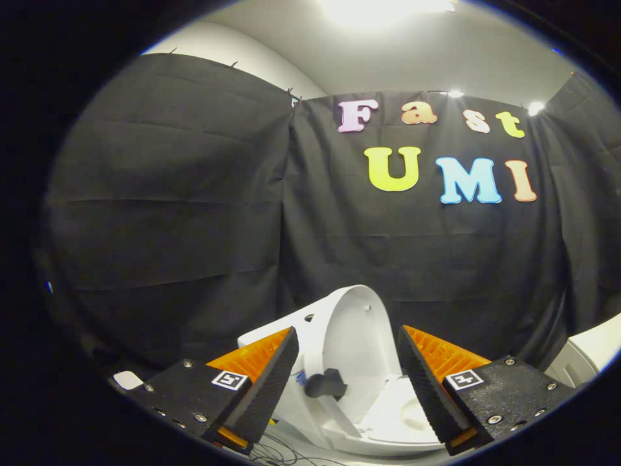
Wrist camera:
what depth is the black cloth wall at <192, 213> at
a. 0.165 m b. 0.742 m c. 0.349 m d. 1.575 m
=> b.
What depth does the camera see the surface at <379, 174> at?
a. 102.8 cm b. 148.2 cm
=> a.
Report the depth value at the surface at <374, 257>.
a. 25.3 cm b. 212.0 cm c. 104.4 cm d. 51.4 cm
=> c.
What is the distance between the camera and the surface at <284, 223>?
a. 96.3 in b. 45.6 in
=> b.
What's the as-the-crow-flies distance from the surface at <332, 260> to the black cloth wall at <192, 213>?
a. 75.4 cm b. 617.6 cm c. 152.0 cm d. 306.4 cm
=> a.
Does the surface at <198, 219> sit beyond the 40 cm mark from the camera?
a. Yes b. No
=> a.
